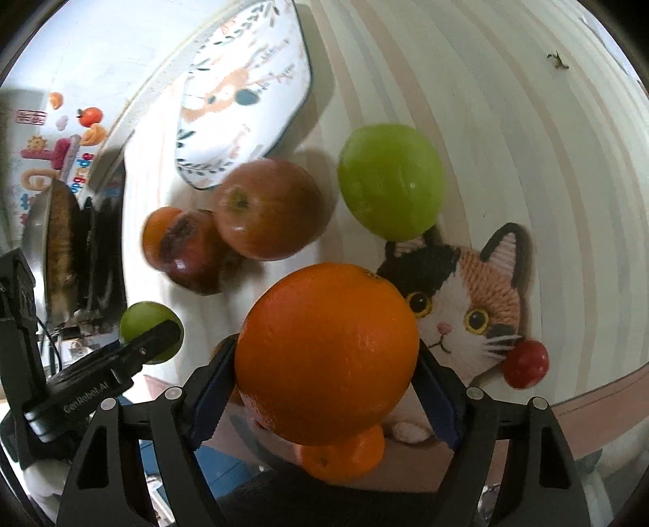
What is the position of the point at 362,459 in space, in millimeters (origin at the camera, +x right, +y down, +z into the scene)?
(24, 112, 122)

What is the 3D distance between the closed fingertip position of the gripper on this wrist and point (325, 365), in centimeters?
5.0

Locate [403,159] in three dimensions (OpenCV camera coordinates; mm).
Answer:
(36, -52, 99)

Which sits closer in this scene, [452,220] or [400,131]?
[400,131]

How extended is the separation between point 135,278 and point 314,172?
318 millimetres

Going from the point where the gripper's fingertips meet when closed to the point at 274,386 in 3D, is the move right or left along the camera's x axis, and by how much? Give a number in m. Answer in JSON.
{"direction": "left", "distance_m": 0.018}

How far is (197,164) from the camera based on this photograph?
199 millimetres

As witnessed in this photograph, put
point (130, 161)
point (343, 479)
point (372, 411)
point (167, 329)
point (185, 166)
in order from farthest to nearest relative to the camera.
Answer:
point (130, 161)
point (185, 166)
point (167, 329)
point (343, 479)
point (372, 411)

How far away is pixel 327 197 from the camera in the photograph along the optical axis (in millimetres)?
165

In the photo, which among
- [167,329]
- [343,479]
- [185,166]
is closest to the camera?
[343,479]

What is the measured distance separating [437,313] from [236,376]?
115 millimetres

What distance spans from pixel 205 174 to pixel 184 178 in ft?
0.073

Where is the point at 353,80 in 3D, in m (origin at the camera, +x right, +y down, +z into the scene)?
(0.023, -0.152, 0.150)

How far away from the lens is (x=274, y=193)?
0.124 meters

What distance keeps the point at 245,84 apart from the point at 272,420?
0.272m

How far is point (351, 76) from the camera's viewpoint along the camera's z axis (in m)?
0.150

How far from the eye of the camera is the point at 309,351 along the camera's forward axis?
0.081 m

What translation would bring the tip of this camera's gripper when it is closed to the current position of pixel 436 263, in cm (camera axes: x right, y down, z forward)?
(6.6, -4.4, 0.8)

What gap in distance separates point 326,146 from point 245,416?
0.250 m

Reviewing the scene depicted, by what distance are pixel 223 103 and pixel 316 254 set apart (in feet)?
0.632

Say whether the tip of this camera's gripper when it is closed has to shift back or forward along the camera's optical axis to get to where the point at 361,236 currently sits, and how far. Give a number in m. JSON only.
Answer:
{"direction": "forward", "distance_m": 0.027}

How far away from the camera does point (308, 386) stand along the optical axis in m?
0.080

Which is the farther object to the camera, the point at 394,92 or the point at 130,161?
the point at 130,161

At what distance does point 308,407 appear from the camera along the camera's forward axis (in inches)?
3.17

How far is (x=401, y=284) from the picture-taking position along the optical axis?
0.482 ft

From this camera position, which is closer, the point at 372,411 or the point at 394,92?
the point at 372,411

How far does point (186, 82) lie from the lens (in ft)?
0.662
